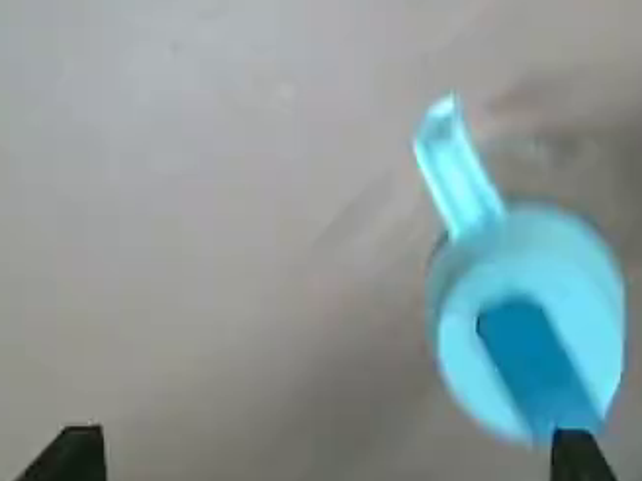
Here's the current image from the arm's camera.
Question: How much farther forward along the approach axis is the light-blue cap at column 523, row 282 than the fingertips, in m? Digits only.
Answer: 0.096

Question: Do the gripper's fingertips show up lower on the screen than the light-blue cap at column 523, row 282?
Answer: yes

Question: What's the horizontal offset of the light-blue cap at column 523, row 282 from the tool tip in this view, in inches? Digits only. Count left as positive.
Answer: -2.2

